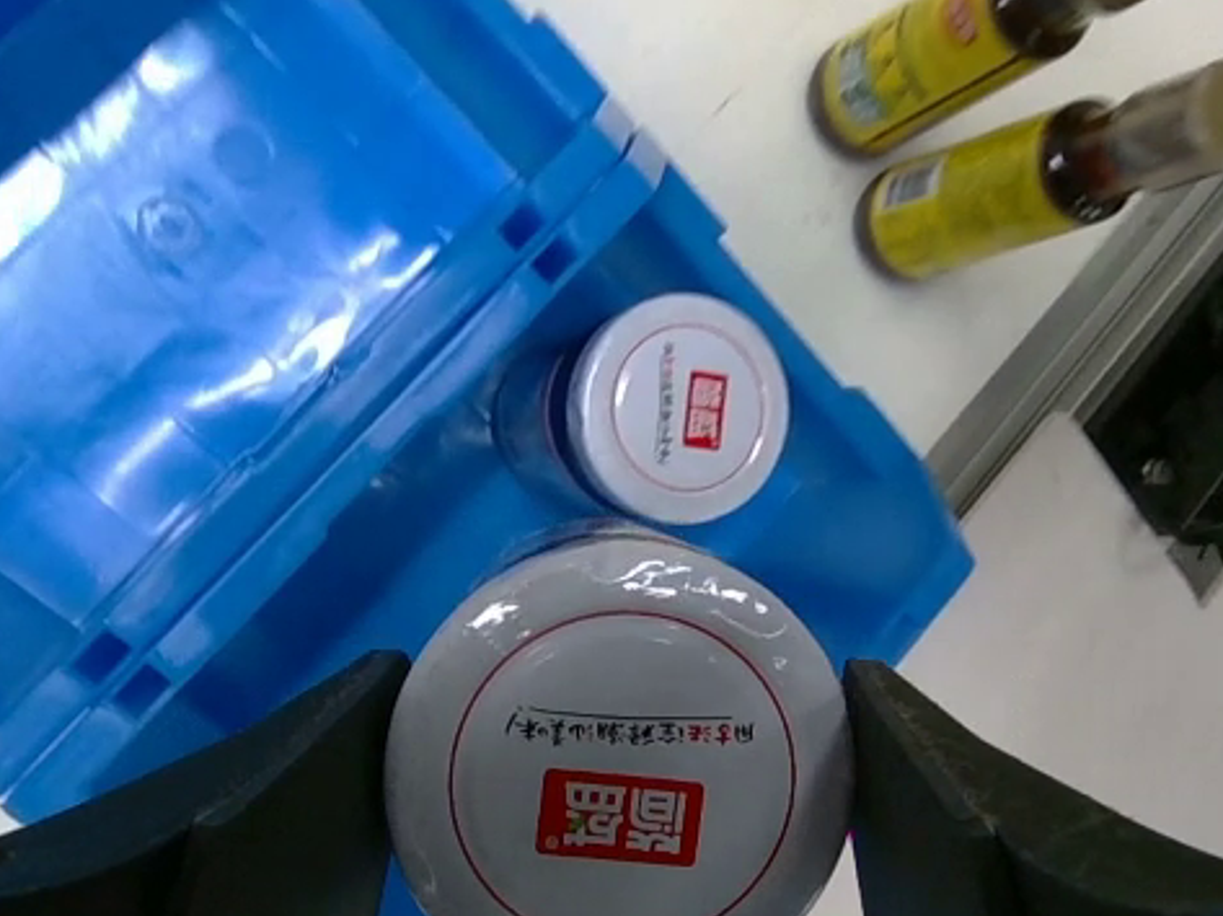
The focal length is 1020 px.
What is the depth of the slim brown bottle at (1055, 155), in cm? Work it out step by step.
Actual size: about 3.5 cm
Edge pixels: (1042, 116), (1080, 226)
Size in the image = sqrt((1080 - 1042)^2 + (226 - 116)^2) = 116 px
Distance from the camera = focal length * actual size / size in the image = 1020 * 3.5 / 116 = 30.8 cm
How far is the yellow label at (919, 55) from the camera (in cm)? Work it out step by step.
Actual size: about 3.7 cm
Edge pixels: (895, 12), (951, 114)
Size in the image = sqrt((951 - 895)^2 + (114 - 12)^2) = 116 px
Distance from the camera = focal length * actual size / size in the image = 1020 * 3.7 / 116 = 32.5 cm
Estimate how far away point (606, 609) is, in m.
0.126
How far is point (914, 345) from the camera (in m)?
0.409
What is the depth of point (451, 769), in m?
0.125
